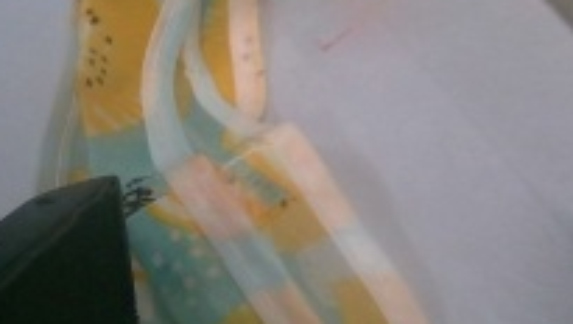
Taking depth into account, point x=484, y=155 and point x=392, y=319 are 45 mm apart.
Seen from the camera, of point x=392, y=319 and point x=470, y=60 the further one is point x=470, y=60.
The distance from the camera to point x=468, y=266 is 121 mm.
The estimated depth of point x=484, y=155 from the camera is 130 mm.
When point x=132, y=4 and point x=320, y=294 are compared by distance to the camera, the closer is point x=320, y=294.
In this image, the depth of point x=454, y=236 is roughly 124 mm.
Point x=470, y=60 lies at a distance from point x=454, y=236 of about 44 mm.
